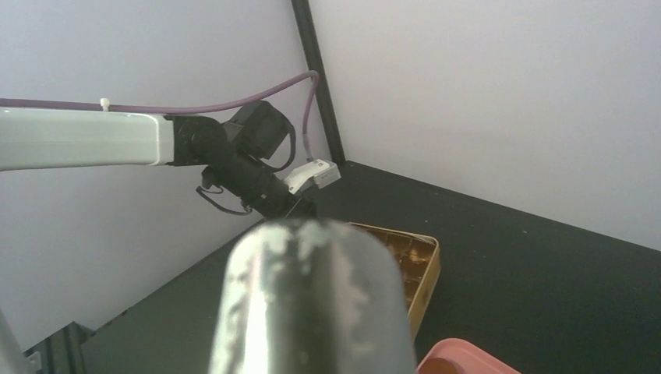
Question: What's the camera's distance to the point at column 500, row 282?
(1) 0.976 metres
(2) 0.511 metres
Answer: (2)

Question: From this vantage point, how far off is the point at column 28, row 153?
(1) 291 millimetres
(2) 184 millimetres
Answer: (1)

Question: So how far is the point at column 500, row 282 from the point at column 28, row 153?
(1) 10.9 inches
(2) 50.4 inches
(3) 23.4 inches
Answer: (3)

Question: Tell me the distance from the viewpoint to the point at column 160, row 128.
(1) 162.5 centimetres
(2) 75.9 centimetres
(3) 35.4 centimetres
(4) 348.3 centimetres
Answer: (3)

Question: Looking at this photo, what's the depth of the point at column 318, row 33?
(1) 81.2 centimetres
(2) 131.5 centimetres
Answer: (1)

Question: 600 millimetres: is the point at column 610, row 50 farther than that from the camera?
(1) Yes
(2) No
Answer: (2)

